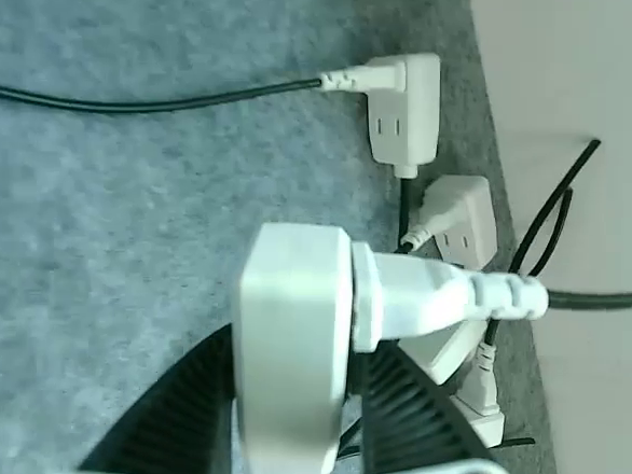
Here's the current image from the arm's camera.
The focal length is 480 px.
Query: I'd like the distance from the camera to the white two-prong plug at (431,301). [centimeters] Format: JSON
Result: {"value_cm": 10.9}
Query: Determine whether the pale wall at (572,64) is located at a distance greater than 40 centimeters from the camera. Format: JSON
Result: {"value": false}
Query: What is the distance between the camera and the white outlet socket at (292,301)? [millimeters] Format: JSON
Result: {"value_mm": 97}
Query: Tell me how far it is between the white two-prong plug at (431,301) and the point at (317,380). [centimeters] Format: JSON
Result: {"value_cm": 3.1}
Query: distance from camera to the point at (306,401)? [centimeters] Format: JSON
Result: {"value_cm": 10.6}
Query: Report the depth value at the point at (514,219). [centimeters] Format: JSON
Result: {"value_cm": 32.2}
